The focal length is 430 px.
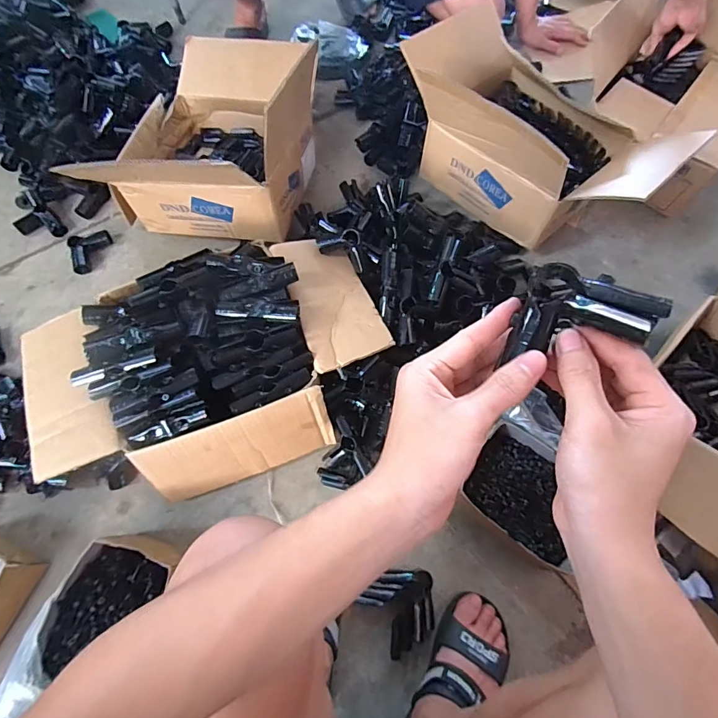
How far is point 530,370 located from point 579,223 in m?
0.88

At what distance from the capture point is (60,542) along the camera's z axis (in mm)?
740

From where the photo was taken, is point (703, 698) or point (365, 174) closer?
point (703, 698)

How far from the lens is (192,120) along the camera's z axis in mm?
1010

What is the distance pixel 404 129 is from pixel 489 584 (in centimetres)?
97.3

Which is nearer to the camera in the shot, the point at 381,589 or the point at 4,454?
the point at 381,589

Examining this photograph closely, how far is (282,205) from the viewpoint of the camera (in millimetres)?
855

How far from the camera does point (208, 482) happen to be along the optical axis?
720 millimetres

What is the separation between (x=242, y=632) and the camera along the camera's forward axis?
9.39 inches

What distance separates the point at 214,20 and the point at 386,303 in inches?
46.64

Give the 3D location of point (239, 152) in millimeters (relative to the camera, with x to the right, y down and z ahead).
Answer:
(-274, -476, 996)

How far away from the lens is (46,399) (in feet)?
2.24

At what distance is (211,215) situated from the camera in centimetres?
84.2

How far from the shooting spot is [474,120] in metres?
0.76

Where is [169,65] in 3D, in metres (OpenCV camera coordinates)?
(-0.492, -0.763, 1.127)

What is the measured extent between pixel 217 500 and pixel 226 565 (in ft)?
1.67

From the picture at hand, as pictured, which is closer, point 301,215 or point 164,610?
point 164,610

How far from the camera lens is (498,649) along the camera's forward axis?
2.066 feet

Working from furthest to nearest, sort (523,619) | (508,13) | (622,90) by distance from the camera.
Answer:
(508,13)
(622,90)
(523,619)

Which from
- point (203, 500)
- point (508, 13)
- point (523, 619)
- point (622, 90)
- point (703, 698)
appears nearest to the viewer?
point (703, 698)

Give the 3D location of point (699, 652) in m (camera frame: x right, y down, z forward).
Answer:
(0.178, 0.154, 0.224)

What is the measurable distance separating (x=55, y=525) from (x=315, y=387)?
1.674 ft

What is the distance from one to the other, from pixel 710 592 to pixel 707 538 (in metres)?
0.12
